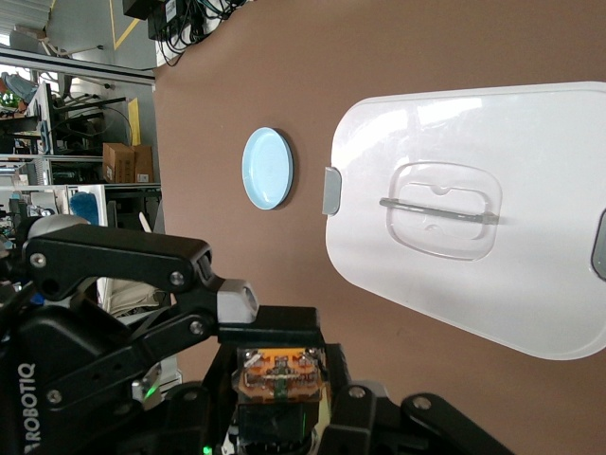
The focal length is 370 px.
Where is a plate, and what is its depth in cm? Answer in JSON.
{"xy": [268, 156], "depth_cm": 81.7}
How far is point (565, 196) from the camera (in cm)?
29.8
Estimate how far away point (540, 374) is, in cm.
46.3
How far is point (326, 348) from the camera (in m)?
0.149
